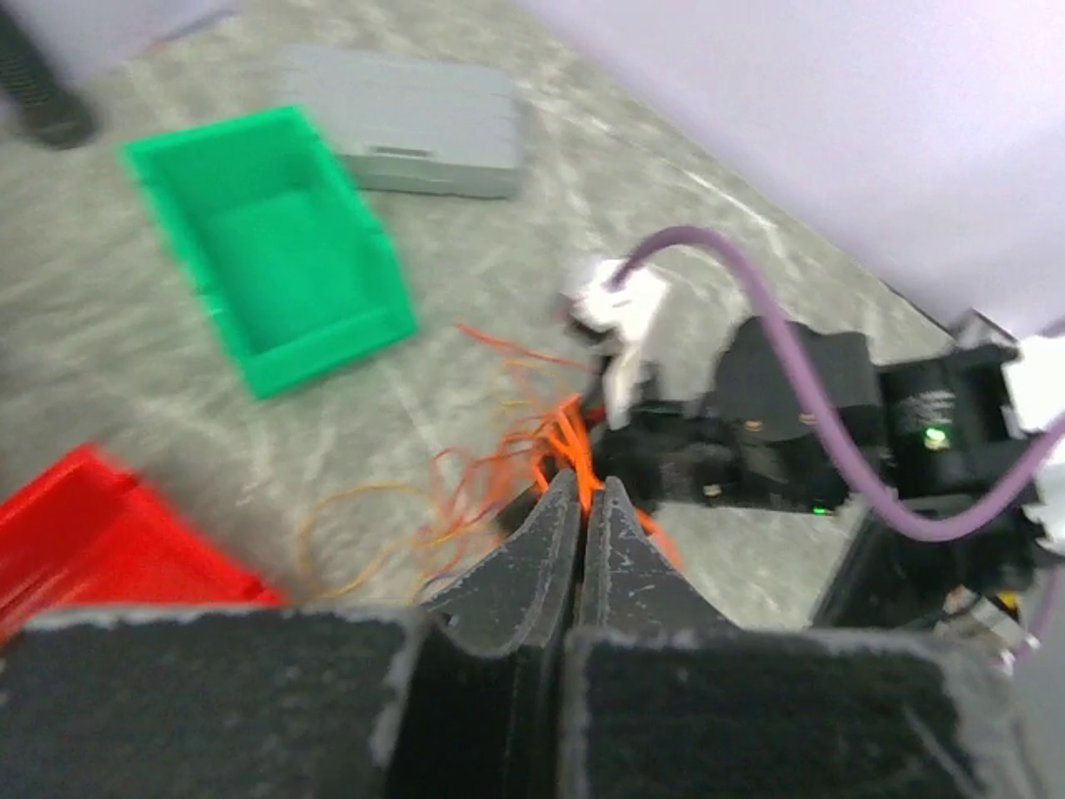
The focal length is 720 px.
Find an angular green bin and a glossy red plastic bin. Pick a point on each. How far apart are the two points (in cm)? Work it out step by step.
Angular green bin: at (280, 242), depth ≈ 54.6 cm
Glossy red plastic bin: at (84, 541), depth ≈ 41.7 cm
Offset across the image ≈ 21.2 cm
Depth offset = 54.6 - 41.7 = 12.9 cm
Total distance = sqrt(offset across the image^2 + depth offset^2) = sqrt(21.2^2 + 12.9^2) = 24.8 cm
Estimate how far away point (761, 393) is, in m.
0.297
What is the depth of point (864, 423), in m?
0.292
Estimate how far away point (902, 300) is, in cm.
71.7
